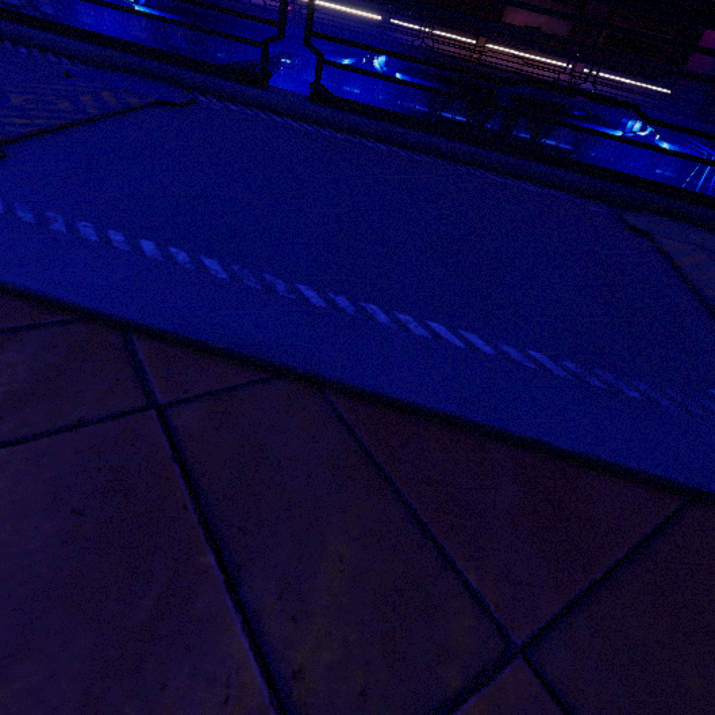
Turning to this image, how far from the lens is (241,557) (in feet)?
2.82

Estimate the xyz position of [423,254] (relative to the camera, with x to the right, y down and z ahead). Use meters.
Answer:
(0.37, -0.57, 2.45)

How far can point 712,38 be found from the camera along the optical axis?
1606 centimetres

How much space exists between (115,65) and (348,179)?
3061mm

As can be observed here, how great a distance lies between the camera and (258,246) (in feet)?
6.98

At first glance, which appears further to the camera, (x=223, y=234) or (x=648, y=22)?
(x=648, y=22)

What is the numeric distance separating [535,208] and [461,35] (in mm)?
24682

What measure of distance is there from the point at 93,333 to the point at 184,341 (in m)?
0.26

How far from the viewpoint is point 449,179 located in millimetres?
3751

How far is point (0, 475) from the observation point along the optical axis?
88cm

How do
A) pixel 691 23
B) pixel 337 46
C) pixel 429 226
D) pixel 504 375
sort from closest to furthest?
pixel 504 375
pixel 429 226
pixel 691 23
pixel 337 46

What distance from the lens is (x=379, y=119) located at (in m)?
4.33

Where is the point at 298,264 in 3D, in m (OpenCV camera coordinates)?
(-0.29, -0.44, 2.07)

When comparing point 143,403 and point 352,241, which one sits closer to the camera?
point 143,403

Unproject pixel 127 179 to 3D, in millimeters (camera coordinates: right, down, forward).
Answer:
(-1290, -994, 2423)

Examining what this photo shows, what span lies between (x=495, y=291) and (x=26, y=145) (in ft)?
9.14

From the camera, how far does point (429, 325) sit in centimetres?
190

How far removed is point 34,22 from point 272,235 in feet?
14.9

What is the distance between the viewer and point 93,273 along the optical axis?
1.43 m

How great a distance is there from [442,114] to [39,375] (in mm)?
17149

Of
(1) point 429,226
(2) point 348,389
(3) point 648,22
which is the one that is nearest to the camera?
(2) point 348,389

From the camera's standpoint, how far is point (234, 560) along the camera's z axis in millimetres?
852
